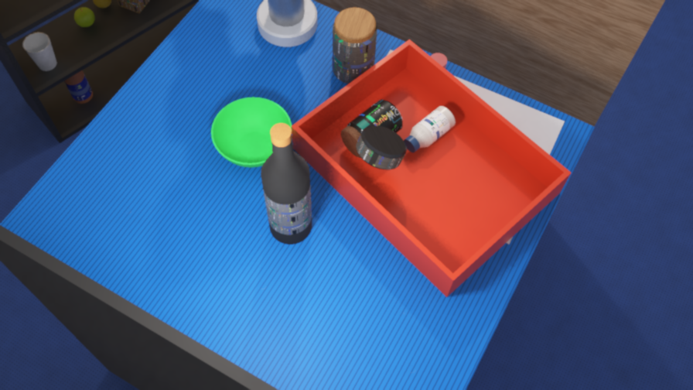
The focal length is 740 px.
Estimate the camera's range to the bowl near (247,130). Give it in metres. Leave out the unit.
1.40
For this image, determine the depth of the can near (380,147). Give it in metres. Leave out the unit.
1.26
In terms of distance to the camera, which is greater: the bottle near (430,129) or point (685,318)?
point (685,318)
how much farther is point (639,150) compared to the jar near (353,43)
Give it in metres. Leave out the unit.
1.07
How far does the camera sit from point (558,194) (metres)? Leave out the unit.
1.35
What is the distance between the jar near (353,43) and the bottle near (430,129), measured point to point (metres)? Leave out the unit.
0.21
camera to point (370,66) distance pls
Give it in metres. Leave out the unit.
1.43
